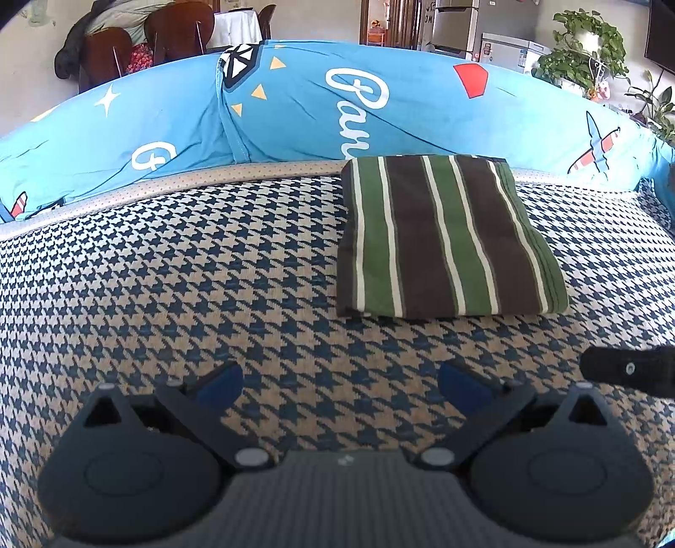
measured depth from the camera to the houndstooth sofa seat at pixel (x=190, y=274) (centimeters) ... 26.3
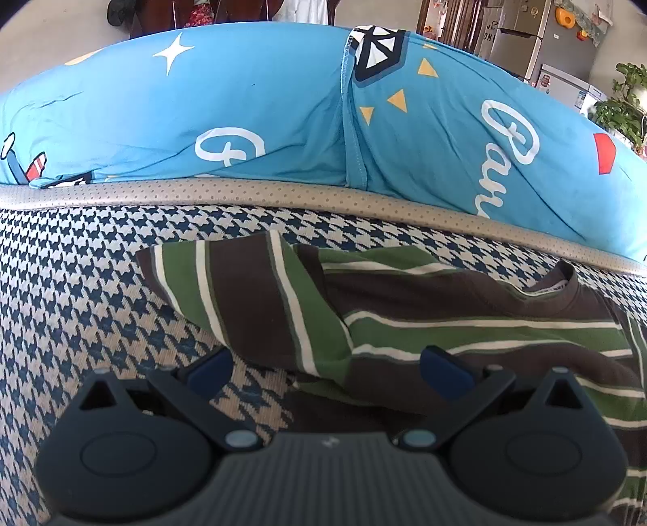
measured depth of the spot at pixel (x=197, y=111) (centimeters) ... 24.7
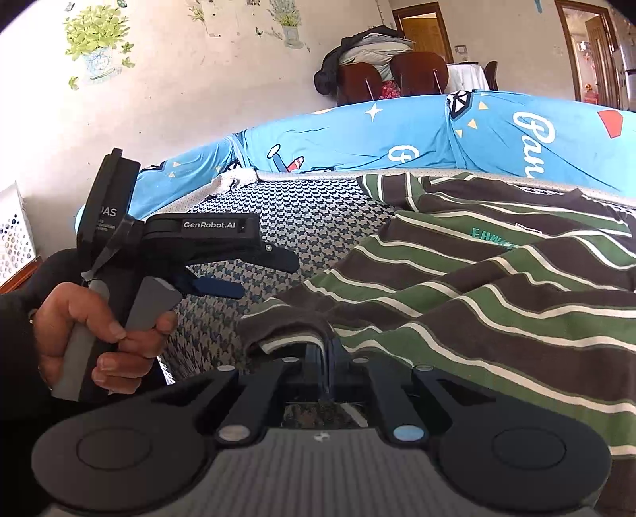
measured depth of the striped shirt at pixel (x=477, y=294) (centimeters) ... 23.7
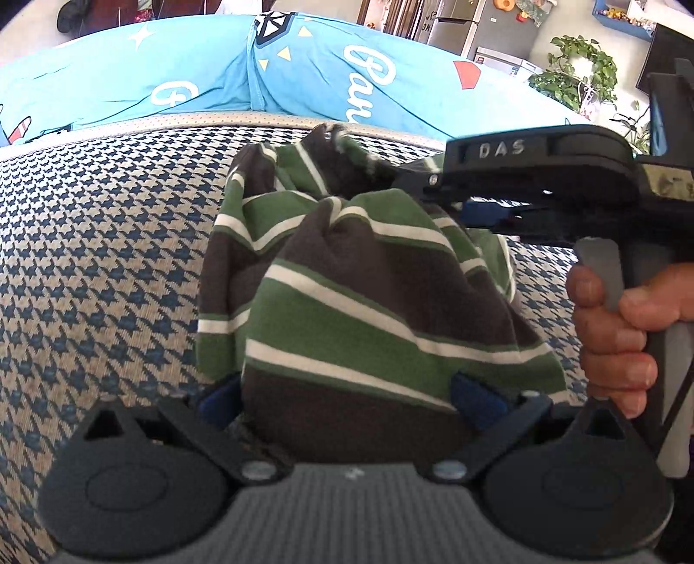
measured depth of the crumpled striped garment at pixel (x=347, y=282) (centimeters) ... 12.3
